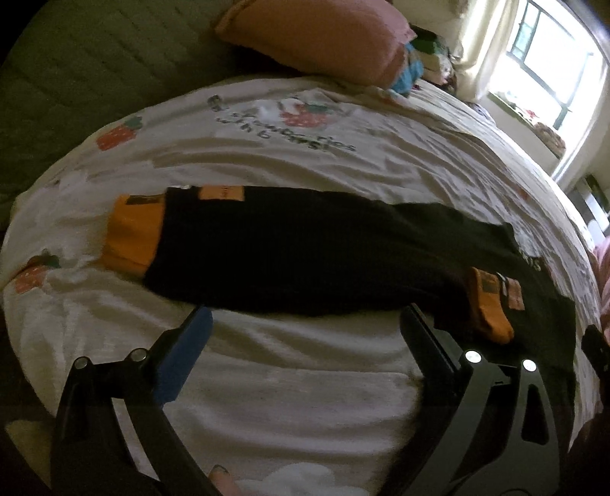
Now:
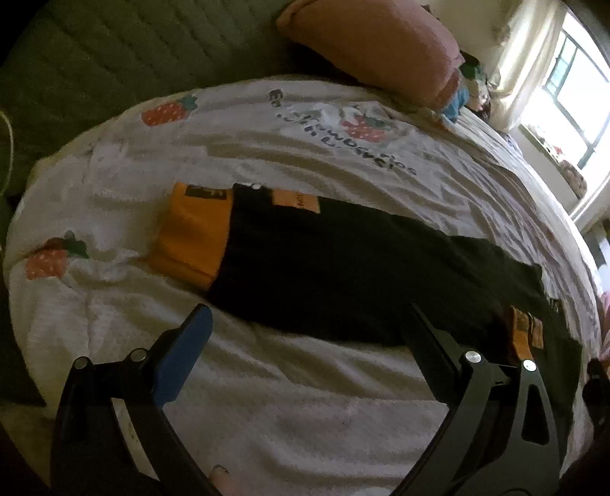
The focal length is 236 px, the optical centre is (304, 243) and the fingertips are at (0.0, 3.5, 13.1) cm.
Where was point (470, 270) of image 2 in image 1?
[415, 236]
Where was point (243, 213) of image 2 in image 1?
[175, 211]
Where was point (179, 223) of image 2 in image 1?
[120, 227]
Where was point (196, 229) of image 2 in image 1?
[135, 230]
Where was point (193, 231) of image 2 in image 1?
[132, 232]
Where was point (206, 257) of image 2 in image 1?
[143, 251]
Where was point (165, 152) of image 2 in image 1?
[117, 171]
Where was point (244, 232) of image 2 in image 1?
[176, 227]
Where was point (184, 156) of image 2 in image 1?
[132, 171]
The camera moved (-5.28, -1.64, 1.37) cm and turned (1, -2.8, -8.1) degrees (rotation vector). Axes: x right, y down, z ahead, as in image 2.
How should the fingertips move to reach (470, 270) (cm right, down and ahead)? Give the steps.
Same point in image 1: (415, 236)
Lens distortion: too large to triangulate
Depth by eye: about 20.8 cm
Right of the camera: about 18.0 cm
Down from the camera: about 2.9 cm
From the fingertips = (right, down, depth) - fingertips = (18.0, 2.9, 20.8) - (0.0, 3.5, 13.1) = (18.0, -0.6, 7.7) cm
Between the fingers? no
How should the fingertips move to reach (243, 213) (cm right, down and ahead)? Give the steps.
Same point in image 1: (175, 211)
Lens distortion: too large to triangulate
Depth by eye: about 16.7 cm
Right of the camera = (x - centre x) * depth / focal length = (243 - 304) * 16.7 / 236 = -4.3 cm
Down from the camera = (y - centre y) * depth / focal length = (213 - 243) * 16.7 / 236 = -2.1 cm
From the fingertips = (right, down, depth) - fingertips = (-4.3, -2.1, 16.7) - (0.0, 3.5, 13.1) = (-4.3, -5.6, 3.6) cm
Between the fingers? no
